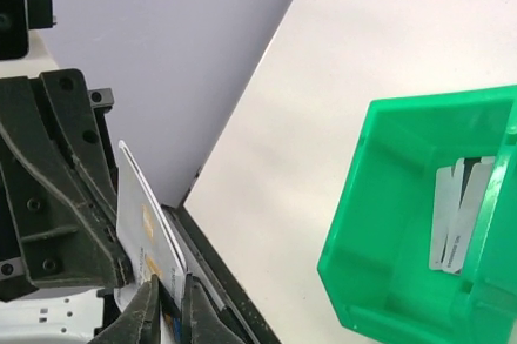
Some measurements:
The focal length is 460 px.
> I need the card @ [148, 224] at the green bin @ [424, 229]. Do I move it left or right in the picture?
Right.
> depth check: moving the green bin @ [424, 229] to the card @ [148, 224], does it go closer to the camera or farther from it?
Closer.
